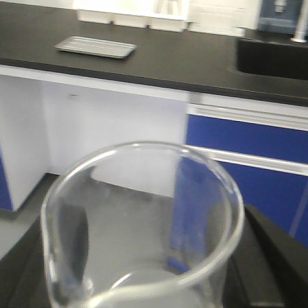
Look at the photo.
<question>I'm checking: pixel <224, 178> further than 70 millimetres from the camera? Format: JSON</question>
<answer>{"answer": true}</answer>
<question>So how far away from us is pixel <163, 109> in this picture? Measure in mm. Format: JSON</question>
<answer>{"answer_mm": 1380}</answer>
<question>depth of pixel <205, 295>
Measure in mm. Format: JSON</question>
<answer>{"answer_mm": 83}</answer>
